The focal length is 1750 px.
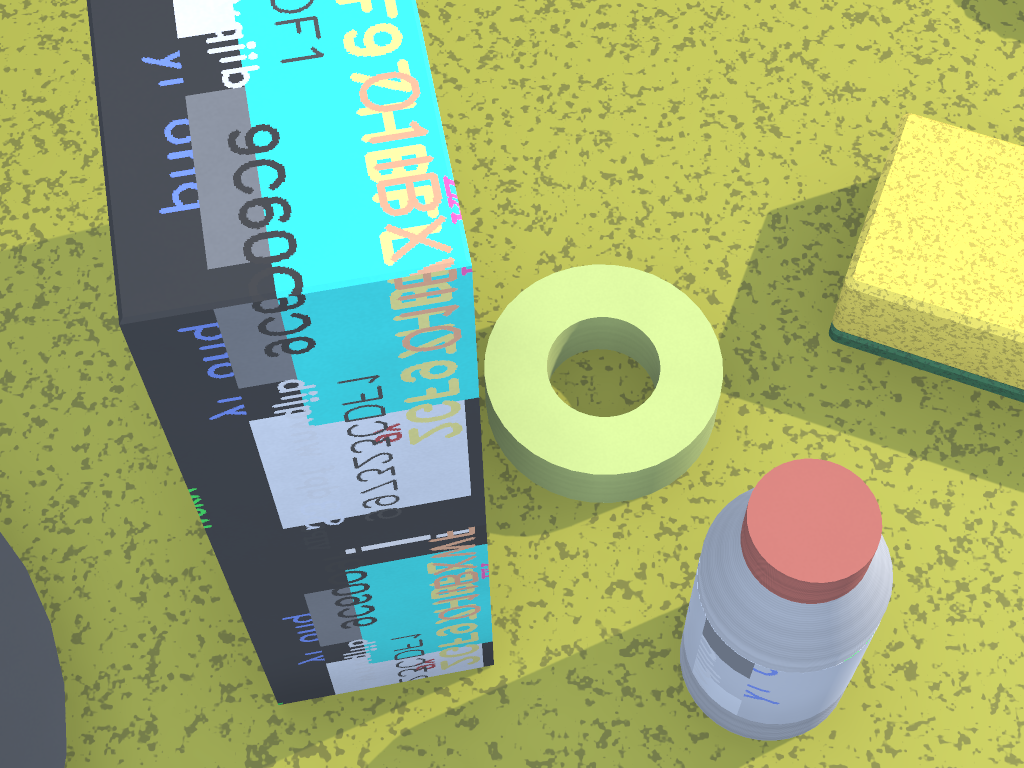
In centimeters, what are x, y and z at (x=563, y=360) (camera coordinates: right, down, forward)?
(1.5, -0.7, 51.4)

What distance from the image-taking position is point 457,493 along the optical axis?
14.52 inches

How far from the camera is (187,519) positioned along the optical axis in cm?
49.2

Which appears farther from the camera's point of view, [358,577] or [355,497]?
[358,577]

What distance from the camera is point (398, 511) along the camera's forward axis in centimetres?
37.1

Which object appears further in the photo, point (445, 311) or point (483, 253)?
point (483, 253)

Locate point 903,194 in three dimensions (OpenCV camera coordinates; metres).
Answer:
(0.112, -0.054, 0.501)

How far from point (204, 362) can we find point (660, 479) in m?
0.21

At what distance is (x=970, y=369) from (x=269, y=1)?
10.38 inches

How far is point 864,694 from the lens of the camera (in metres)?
0.47

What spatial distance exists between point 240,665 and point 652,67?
0.765 ft

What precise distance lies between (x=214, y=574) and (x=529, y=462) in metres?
0.09

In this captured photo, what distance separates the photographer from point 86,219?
540 mm

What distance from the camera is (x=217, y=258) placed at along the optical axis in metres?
0.29

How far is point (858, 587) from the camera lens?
0.40 meters

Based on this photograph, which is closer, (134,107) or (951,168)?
(134,107)

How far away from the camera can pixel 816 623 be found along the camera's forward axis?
39.7 cm
